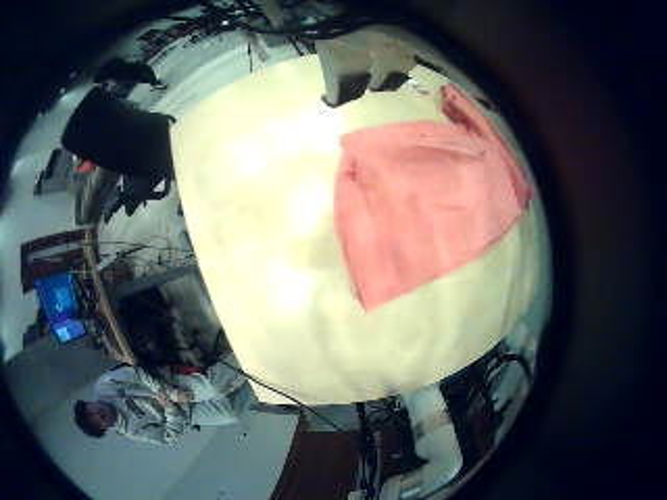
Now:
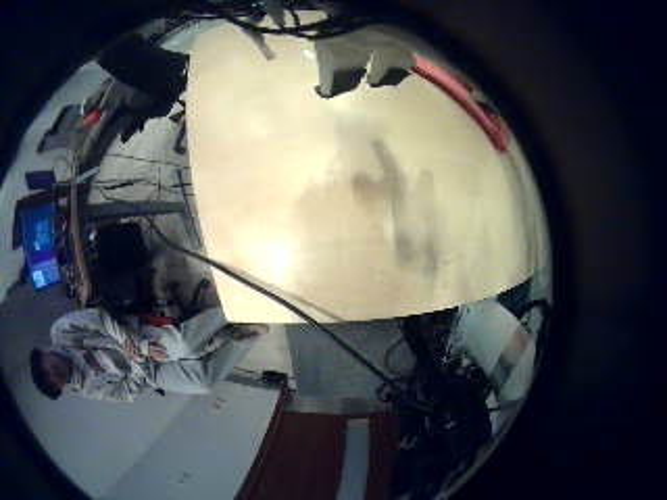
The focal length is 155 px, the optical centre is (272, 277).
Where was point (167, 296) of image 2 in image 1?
[188, 340]
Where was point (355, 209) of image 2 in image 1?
[317, 370]
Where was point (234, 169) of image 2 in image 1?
[255, 347]
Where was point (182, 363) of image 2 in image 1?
[212, 400]
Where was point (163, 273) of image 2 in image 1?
[182, 320]
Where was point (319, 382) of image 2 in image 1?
[323, 415]
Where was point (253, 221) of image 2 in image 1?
[269, 370]
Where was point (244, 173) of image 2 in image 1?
[261, 351]
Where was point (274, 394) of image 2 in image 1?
[293, 419]
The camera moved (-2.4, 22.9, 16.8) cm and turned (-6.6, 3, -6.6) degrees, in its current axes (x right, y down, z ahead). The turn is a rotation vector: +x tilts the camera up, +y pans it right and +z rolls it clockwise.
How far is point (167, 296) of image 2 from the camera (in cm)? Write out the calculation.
In image 1: (188, 340)
Lens distortion: too large to triangulate
Estimated depth ≈ 144.0 cm
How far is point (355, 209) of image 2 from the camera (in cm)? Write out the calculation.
In image 1: (317, 370)
Lens distortion: too large to triangulate
Estimated depth ≈ 13.1 cm
